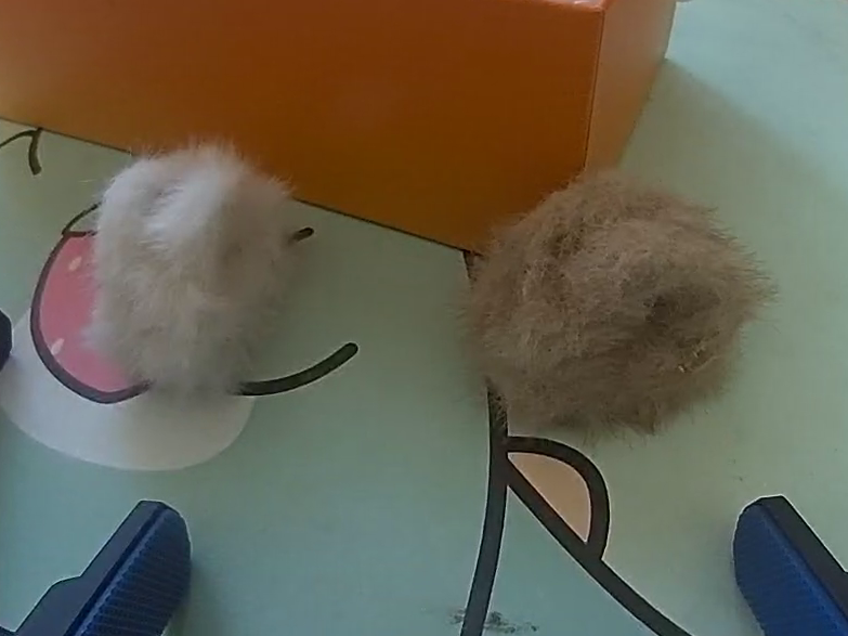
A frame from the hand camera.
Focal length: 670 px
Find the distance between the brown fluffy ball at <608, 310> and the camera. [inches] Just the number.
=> 4
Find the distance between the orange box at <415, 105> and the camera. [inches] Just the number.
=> 5
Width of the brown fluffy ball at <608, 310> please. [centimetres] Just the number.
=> 5
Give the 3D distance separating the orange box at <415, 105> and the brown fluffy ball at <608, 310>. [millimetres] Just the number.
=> 59
